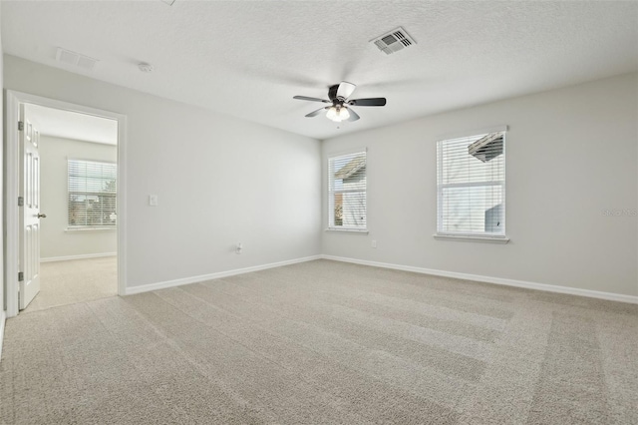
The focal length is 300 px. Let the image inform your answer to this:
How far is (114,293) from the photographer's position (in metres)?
3.68

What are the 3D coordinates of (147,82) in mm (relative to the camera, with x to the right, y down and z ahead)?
(-2019, -1527, 3496)

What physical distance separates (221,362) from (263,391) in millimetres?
466

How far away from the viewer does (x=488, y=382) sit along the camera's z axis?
1776 millimetres

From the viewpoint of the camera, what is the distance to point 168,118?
4.01 metres

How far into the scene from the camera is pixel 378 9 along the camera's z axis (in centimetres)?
222

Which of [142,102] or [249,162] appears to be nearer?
[142,102]

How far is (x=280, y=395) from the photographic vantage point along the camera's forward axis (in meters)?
1.65

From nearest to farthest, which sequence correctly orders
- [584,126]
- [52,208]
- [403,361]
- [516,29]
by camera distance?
[403,361], [516,29], [584,126], [52,208]

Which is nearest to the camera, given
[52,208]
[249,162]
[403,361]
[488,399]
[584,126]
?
[488,399]

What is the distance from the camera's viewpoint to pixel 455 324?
268cm

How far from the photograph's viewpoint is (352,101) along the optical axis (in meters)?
3.43

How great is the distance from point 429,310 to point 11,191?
4307 mm

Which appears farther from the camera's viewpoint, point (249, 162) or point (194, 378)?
point (249, 162)

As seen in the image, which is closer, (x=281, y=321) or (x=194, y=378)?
(x=194, y=378)

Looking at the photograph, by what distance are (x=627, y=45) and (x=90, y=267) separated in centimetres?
783

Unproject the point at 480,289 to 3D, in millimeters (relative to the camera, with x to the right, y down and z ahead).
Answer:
(2074, 989, 3812)

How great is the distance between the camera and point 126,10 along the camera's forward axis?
2.25 meters

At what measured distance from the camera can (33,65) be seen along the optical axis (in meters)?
3.03

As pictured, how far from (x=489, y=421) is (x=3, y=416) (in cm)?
239

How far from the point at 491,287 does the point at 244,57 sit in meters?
4.04

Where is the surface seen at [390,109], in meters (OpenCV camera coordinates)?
(1.05, -1.52, 4.40)

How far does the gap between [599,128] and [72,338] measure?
569cm
